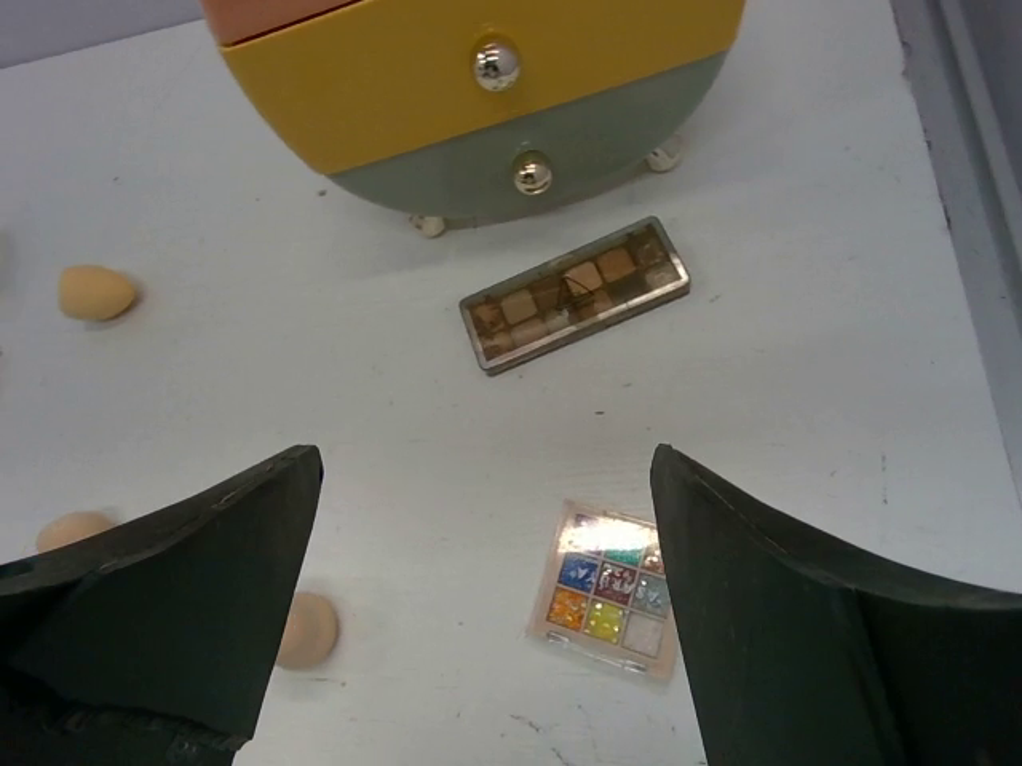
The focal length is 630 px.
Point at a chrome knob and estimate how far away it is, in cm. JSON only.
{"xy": [495, 67], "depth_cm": 26.7}
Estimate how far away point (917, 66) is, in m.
0.371
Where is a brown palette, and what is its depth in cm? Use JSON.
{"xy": [598, 286], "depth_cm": 36.7}
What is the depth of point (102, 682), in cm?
7.2
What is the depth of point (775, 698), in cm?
8.2
